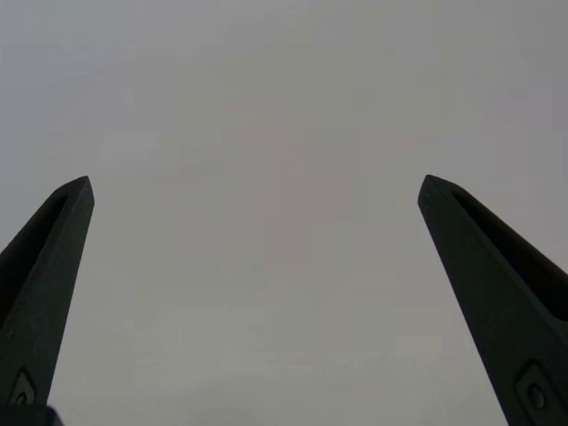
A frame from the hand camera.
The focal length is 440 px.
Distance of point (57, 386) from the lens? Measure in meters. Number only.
0.201
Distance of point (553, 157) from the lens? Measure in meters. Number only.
0.260
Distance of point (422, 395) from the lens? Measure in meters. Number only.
0.193
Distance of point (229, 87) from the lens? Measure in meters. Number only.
0.314
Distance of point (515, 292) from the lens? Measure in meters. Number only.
0.087
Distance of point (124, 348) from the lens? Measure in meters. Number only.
0.209
